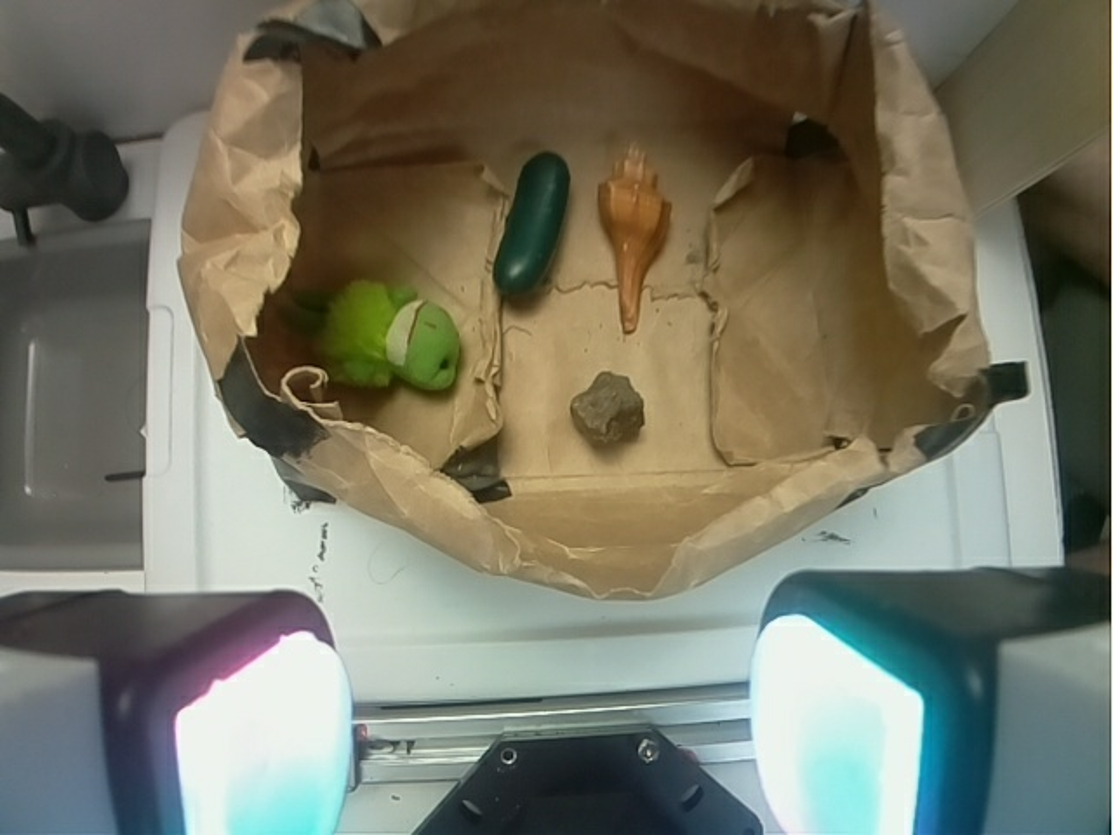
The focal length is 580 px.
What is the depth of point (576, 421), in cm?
26.0
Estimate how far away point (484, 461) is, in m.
0.266
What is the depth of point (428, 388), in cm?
25.6
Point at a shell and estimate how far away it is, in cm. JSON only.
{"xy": [635, 213], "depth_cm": 26.0}
